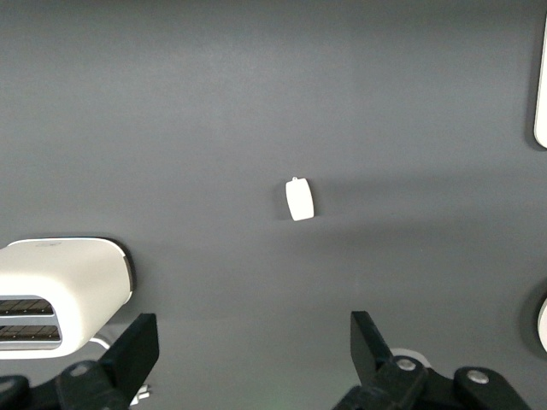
Question: Along the image's horizontal, which way should someone push the toaster to move it toward the white key tag @ column 300, row 199, left or right?
Answer: right

Question: Which one, the white key tag @ column 300, row 199 or the toaster, is not the leftmost of the two?
Answer: the white key tag

